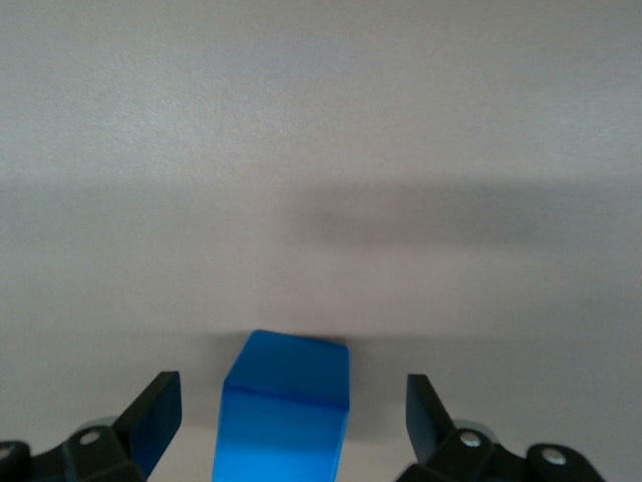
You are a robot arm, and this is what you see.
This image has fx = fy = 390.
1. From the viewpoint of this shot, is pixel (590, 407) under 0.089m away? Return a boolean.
False
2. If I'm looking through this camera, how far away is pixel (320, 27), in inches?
6.4in.
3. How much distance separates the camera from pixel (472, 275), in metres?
0.181m.
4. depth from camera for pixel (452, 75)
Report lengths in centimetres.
16.5cm.
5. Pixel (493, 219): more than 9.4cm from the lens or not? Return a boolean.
True
